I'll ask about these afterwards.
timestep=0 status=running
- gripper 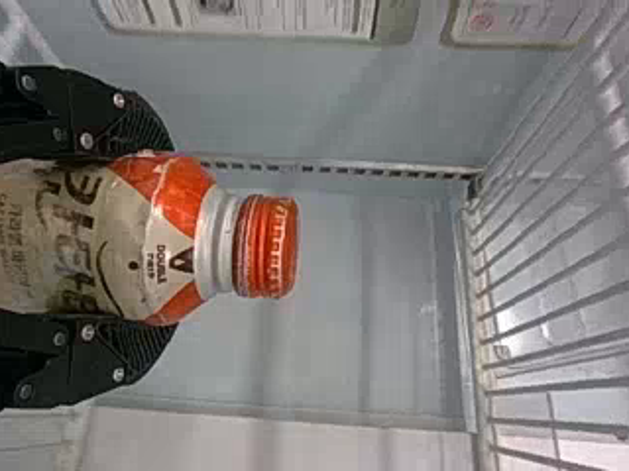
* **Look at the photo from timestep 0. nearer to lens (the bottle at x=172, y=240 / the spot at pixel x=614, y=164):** bottle at x=172, y=240
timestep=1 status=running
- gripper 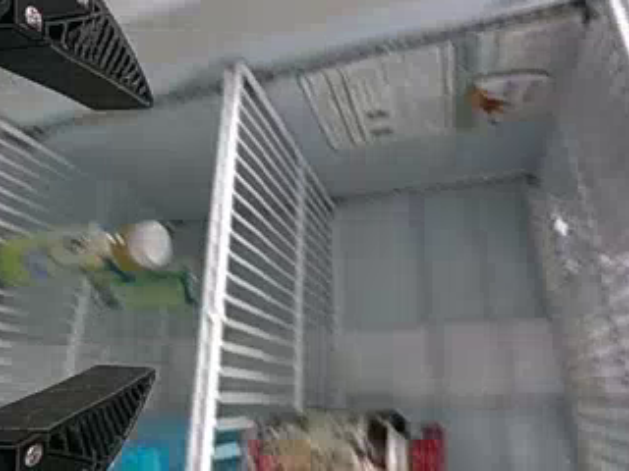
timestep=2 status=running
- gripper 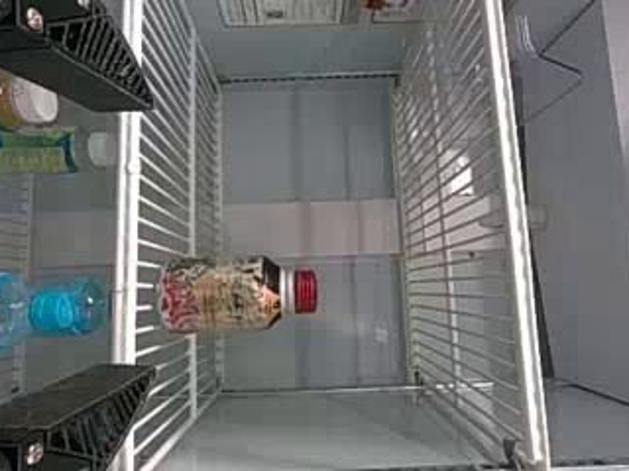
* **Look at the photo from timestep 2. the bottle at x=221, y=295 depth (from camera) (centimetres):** 34.2
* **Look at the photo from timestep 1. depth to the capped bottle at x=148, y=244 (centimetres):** 38.4
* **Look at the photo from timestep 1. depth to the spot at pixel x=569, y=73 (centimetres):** 38.9
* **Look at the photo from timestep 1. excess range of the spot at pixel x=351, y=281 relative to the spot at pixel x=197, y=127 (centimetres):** 15.2
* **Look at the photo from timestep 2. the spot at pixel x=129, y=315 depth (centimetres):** 29.4
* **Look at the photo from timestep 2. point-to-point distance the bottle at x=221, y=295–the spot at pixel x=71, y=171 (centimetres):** 27.8
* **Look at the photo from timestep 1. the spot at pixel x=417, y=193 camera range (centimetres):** 61.8
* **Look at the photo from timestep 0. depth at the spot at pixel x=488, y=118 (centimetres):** 27.7
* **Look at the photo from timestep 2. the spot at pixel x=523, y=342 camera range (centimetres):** 29.7
